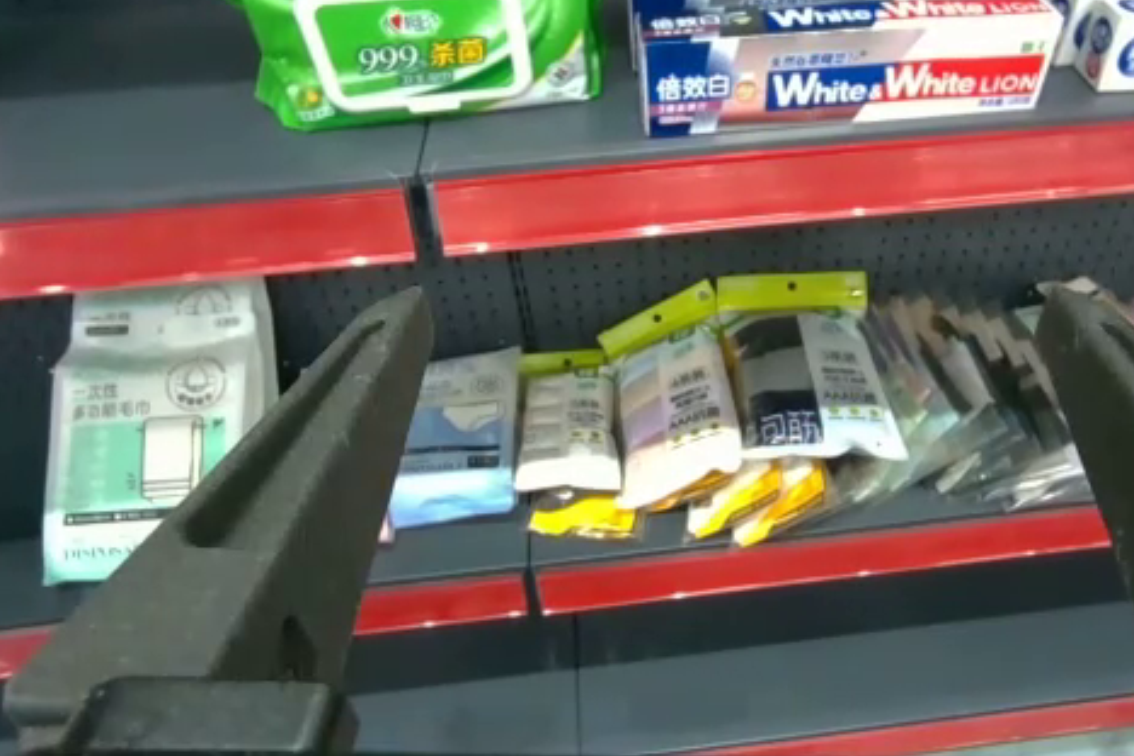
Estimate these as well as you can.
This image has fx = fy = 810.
[request] Is the sign of range_to(the green wipes pack at x=420, y=8) minus range_to(the white pack at x=565, y=425) negative or positive?
[A] negative [B] positive
[reply] A
[request] If detections are sorted by top-left-origin y in ascending order, which comes first, the green wipes pack at x=420, y=8 or the white pack at x=565, y=425?
[A] the green wipes pack [B] the white pack
[reply] A
[request] To focus on the white pack at x=565, y=425 instead of the green wipes pack at x=420, y=8, should a photographer set the lens farther or nearer?
[A] farther [B] nearer
[reply] A
